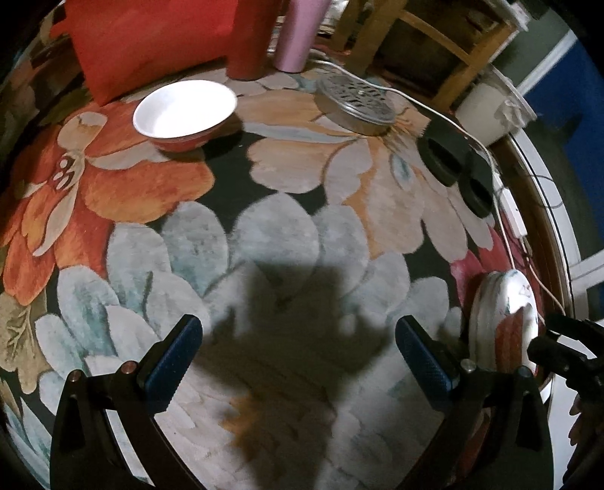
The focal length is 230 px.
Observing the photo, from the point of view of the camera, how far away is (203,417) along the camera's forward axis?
13.9 cm

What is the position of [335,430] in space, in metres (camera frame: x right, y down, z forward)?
(0.031, 0.163, 0.164)

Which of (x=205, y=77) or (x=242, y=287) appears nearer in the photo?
(x=242, y=287)

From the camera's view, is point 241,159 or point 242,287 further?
point 241,159

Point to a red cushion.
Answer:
(151, 45)

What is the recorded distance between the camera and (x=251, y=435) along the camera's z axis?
14.4 cm

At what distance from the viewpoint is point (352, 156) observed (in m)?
0.284

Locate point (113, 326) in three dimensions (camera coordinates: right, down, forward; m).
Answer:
(-0.158, 0.064, 0.140)

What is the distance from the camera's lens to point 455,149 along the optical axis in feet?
1.056

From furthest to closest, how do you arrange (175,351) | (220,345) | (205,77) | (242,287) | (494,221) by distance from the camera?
(494,221) > (205,77) > (242,287) > (220,345) > (175,351)

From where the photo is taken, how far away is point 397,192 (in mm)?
286

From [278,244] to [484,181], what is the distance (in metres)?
0.415

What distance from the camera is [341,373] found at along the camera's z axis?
0.185 metres

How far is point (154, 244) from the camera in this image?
0.578 ft

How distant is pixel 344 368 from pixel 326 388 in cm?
2.4

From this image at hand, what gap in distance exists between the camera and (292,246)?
215mm

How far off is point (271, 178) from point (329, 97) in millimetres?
161

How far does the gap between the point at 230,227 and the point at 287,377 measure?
14.1 cm
